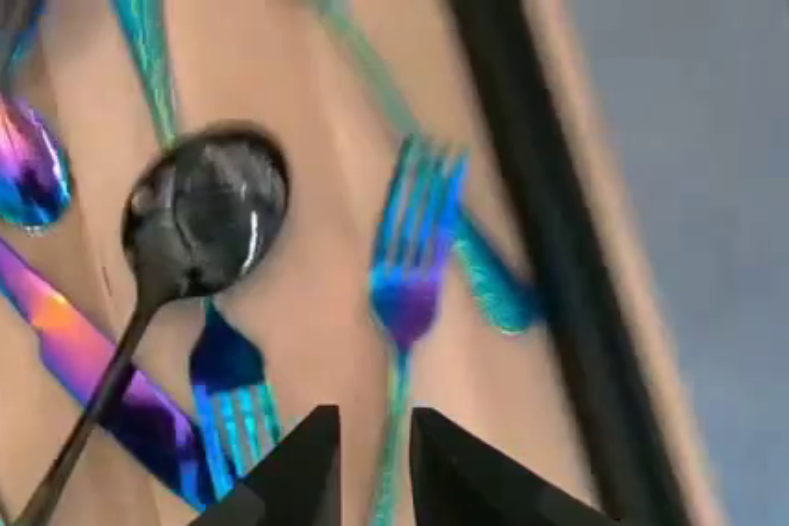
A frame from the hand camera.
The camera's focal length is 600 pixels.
### With only leftward moves allowed in the camera's view, which of the dark spoon at (204, 200) or the blue fork at (402, 250) should be moved to close the gap between them?
the blue fork

### The dark spoon at (204, 200) gets reached by a sideways scan starting at the image centre if the scan goes which way, right or left?
left

